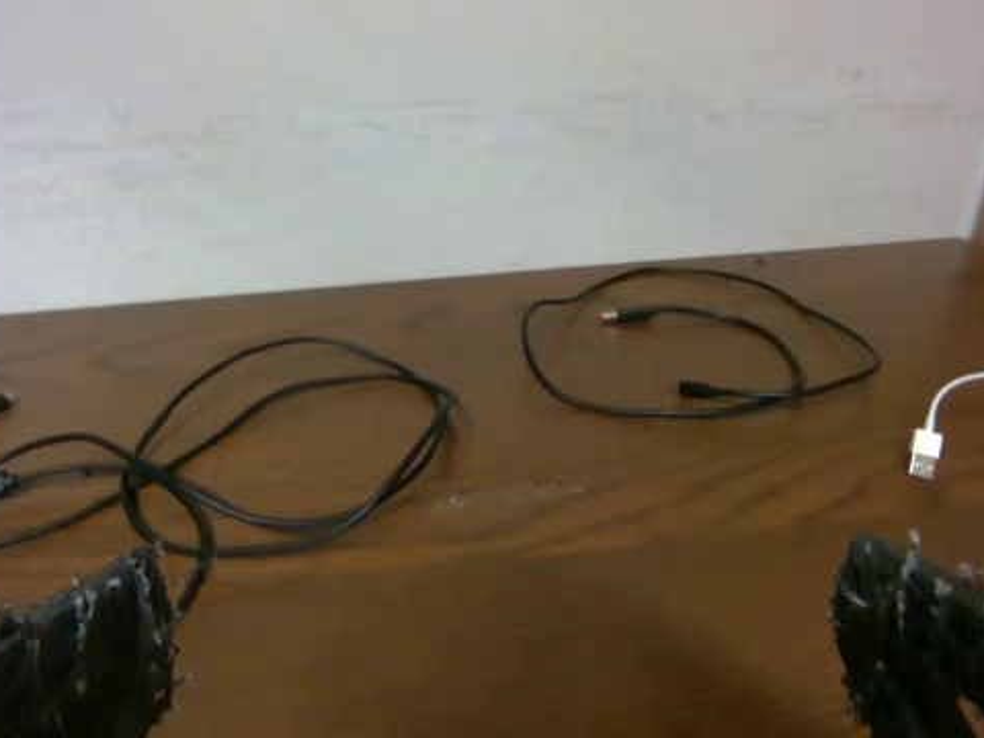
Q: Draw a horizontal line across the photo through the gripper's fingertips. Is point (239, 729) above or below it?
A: below
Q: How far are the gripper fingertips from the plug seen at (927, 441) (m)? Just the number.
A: 0.358
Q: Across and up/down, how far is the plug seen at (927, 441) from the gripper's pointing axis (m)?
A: right by 0.238, down by 0.116
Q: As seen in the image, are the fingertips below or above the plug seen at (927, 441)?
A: below
